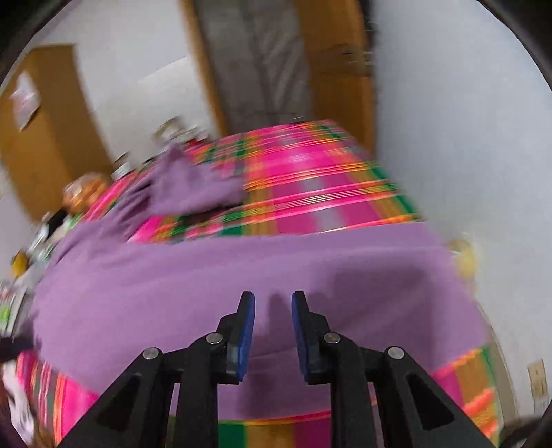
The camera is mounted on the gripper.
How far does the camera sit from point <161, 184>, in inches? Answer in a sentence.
The depth of point <161, 184> is 9.9in.
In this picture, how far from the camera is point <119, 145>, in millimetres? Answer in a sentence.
Point <119, 145> appears at a camera distance of 1263mm.
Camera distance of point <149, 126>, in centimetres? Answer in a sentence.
In camera coordinates, point <149, 126> has a depth of 124.9cm.
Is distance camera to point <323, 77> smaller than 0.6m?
Nope
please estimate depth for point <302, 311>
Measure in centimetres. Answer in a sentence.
Relative to the camera, point <302, 311> sits at a depth of 9.4cm.
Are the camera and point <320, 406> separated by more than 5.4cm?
Yep
